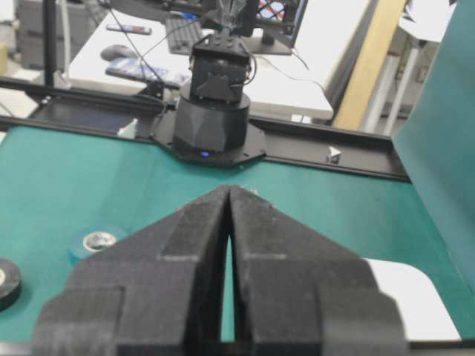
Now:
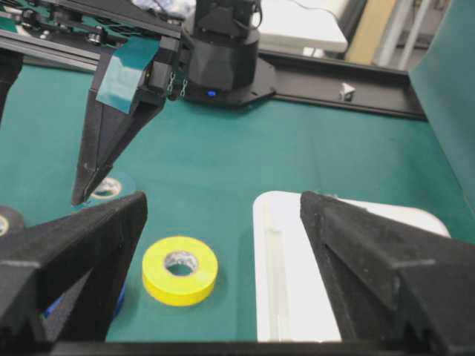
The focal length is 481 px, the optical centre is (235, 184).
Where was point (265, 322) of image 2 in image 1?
out of view
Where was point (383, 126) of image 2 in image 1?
[369, 187]
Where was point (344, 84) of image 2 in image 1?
[330, 148]
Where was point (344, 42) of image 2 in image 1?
[330, 111]
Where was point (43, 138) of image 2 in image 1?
[42, 194]
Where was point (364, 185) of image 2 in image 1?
[352, 241]
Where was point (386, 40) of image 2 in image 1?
[370, 110]
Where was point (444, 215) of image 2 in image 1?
[431, 270]
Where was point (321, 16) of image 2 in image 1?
[309, 87]
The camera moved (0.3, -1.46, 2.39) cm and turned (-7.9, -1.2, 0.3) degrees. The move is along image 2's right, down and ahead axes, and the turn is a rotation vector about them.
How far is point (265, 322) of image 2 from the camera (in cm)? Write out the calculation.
Same point in image 1: out of view, so can't triangulate
Depth by eye ≈ 39.8 cm
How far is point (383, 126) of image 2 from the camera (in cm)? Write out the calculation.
Same point in image 1: (369, 187)
Lens distortion: small
Corrected for the turn = (369, 187) rotated by (7.9, 1.2, -0.3) degrees = (381, 119)
Disparity in y = 119 − 126 = -7 px, too small to triangulate
Depth by eye ≈ 78.6 cm
